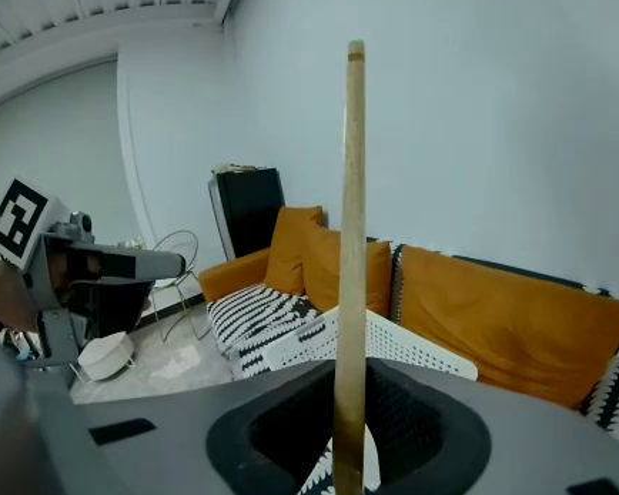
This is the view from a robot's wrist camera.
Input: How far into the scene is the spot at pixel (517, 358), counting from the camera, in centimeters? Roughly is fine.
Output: About 23 cm from the camera.
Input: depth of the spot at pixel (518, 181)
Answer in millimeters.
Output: I'd estimate 310 mm.
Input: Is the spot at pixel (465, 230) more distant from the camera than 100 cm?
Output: no
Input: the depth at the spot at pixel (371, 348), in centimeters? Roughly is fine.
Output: Approximately 49 cm.
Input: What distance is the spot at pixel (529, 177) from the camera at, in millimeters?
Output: Maybe 286 mm.
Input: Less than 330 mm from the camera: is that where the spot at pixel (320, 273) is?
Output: no
